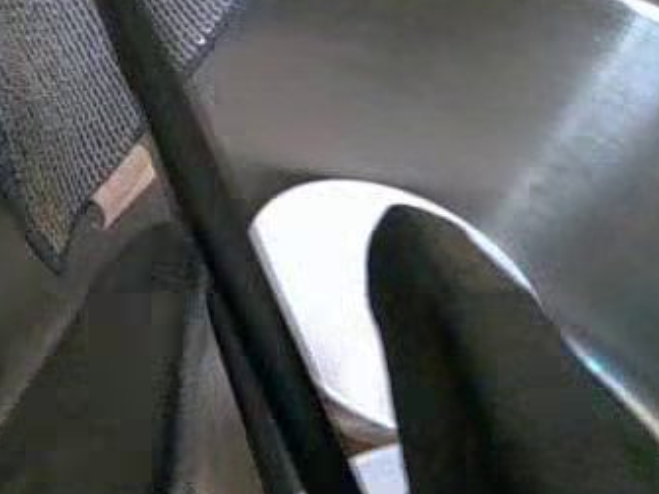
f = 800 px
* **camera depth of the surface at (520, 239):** 38 centimetres
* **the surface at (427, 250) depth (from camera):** 9 centimetres
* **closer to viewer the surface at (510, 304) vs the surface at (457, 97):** The surface at (510, 304)
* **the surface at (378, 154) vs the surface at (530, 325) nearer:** The surface at (530, 325)
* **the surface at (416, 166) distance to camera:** 37 centimetres
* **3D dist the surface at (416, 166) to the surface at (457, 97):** 4 centimetres
